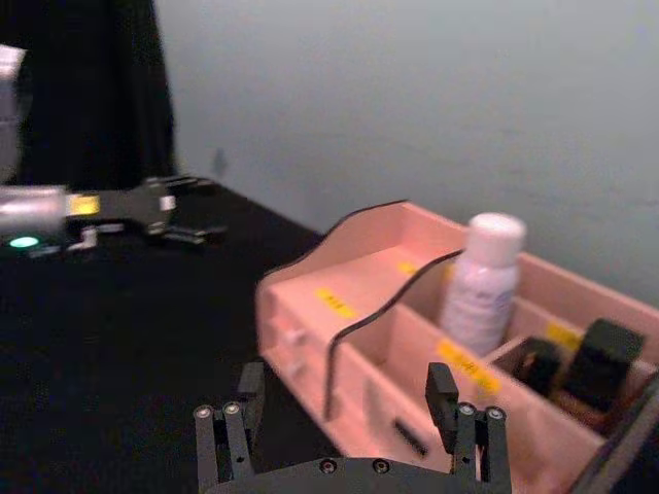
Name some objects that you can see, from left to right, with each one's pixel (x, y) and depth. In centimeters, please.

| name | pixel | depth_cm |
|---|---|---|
| pink storage box | [349, 326] | 31.4 |
| white bottle | [476, 313] | 28.0 |
| black box | [602, 361] | 22.6 |

